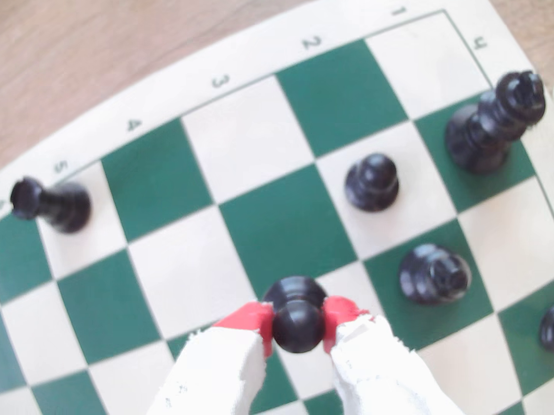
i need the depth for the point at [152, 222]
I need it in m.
Its depth is about 0.168 meters.

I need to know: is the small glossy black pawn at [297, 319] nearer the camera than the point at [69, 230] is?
yes

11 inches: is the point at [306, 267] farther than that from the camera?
no

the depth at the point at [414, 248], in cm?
15.0 centimeters, roughly.

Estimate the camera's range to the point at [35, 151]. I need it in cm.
Approximately 18.1 centimeters.

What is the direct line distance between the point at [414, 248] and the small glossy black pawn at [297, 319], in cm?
I get 6.1 centimeters.

